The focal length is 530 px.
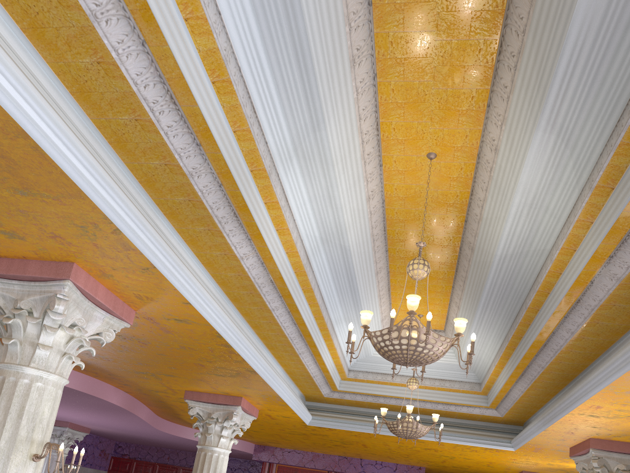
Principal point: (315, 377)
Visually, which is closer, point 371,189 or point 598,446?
point 371,189

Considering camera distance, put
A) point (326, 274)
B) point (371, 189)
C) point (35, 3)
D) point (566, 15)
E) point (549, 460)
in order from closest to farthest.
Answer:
point (35, 3) < point (566, 15) < point (371, 189) < point (326, 274) < point (549, 460)

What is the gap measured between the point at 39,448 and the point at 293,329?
3.51 meters

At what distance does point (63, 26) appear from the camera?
277cm

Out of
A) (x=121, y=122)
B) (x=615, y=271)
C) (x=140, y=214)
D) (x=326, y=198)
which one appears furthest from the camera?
(x=326, y=198)

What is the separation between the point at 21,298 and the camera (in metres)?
4.55

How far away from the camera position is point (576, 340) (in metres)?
5.79

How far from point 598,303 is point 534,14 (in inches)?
102

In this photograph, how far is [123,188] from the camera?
381cm

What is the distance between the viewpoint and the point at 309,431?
11.5 meters

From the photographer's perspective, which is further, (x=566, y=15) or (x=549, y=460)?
(x=549, y=460)

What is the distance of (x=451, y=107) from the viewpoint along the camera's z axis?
4.37 m

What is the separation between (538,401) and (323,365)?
11.5 feet

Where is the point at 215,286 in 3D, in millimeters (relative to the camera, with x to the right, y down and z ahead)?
(-1104, -1023, 5853)

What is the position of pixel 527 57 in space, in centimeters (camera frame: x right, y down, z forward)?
(142, -214, 352)

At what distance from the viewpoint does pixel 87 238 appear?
3.91m

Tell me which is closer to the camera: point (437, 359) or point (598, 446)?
point (437, 359)

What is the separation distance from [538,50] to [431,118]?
1.23 meters

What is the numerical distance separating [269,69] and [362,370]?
6816mm

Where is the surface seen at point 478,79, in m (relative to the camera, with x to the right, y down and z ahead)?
(1.26, -2.30, 4.06)

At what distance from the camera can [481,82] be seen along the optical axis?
4087mm

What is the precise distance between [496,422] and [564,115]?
7422 mm

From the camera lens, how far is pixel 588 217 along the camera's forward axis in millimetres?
4129
